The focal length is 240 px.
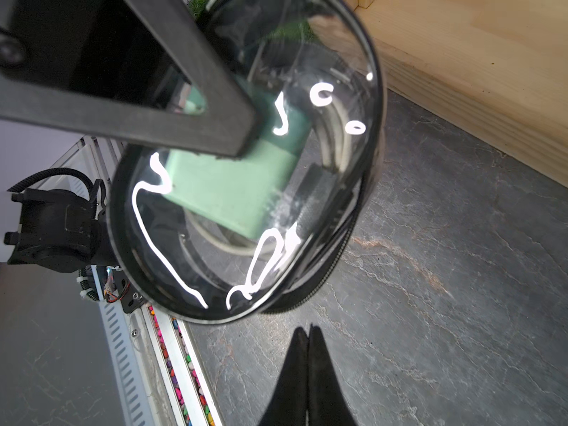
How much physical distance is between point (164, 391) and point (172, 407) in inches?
0.90

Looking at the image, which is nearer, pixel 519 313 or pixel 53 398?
pixel 519 313

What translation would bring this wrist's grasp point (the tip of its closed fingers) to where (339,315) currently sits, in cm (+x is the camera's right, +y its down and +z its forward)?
(6.0, 6.7, 19.0)

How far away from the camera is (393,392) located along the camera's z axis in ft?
0.815

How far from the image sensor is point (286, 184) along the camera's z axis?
77mm

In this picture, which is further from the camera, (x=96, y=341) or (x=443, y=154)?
(x=96, y=341)

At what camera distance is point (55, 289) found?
0.479 m

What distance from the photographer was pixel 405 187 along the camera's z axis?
293mm

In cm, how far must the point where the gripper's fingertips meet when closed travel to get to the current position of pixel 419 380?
22.9

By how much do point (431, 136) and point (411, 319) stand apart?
0.700 feet

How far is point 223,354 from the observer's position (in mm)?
329

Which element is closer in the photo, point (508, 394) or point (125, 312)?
point (508, 394)

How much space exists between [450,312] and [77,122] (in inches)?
12.53

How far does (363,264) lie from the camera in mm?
290

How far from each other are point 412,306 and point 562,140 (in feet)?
0.686

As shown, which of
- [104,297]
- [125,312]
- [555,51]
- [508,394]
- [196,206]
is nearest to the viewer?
[196,206]

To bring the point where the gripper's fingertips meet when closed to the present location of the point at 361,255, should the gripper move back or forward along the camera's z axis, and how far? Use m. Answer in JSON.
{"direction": "forward", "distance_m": 0.197}

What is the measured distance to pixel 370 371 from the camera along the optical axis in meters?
0.261

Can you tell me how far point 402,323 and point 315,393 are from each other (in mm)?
243

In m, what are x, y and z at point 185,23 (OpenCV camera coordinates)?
(-0.026, -0.047, 0.064)

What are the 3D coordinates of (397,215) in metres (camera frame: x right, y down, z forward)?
(0.143, 0.003, 0.288)

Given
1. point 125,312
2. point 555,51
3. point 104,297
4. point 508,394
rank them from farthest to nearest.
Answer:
1. point 104,297
2. point 125,312
3. point 555,51
4. point 508,394

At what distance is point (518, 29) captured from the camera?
28.2cm

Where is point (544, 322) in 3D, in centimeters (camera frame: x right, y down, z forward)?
(25.5, 10.1, 21.5)

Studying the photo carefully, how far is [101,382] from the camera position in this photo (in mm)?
390

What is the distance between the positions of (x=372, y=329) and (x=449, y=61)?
1.129 feet

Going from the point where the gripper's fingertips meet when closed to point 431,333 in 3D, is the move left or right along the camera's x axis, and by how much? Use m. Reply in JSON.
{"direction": "right", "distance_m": 0.151}
